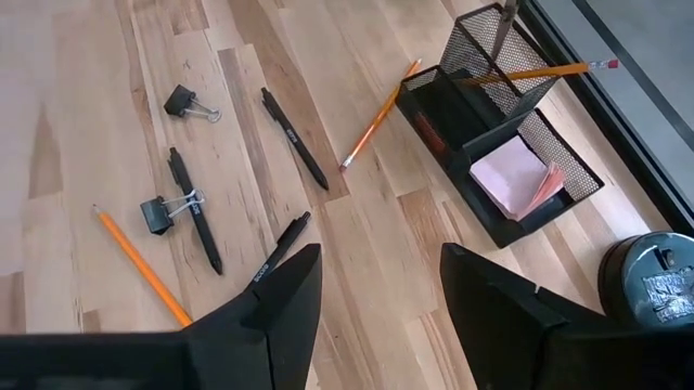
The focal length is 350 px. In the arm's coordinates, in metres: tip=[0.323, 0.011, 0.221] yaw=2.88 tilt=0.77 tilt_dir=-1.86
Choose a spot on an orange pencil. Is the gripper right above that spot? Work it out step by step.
Orange pencil: at (542, 74)
Where the gripper would land: (359, 317)
Error right in the picture: about 0.161 m
Error up in the picture: about 0.196 m
Picture right, in the arm's axes = (cos(yaw), sin(yaw)) = (cos(2.88), sin(2.88)) = (-0.966, 0.259)
Picture up, in the arm's axes = (-sin(yaw), cos(yaw)) = (-0.259, -0.966)
Move = error right * picture right + error up * picture up = 0.161 * (-0.966, 0.259) + 0.196 * (-0.259, -0.966) = (-0.206, -0.148) m
Target = tip + move = (0.323, 0.011) + (-0.206, -0.148) = (0.117, -0.137) m
Distance to move = sqrt((-0.206)^2 + (-0.148)^2) = 0.254 m
Lined up (within 0.02 m)? 0.254 >= 0.02, so no
